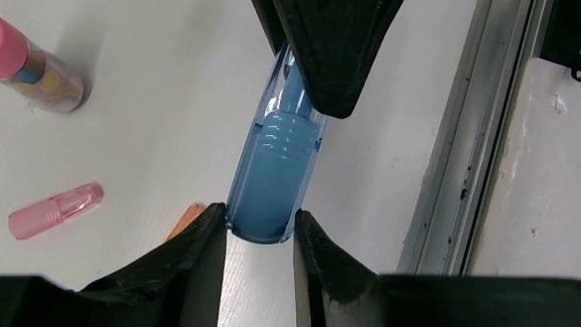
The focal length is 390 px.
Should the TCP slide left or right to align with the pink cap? left
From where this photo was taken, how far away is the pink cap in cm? 35.7 cm
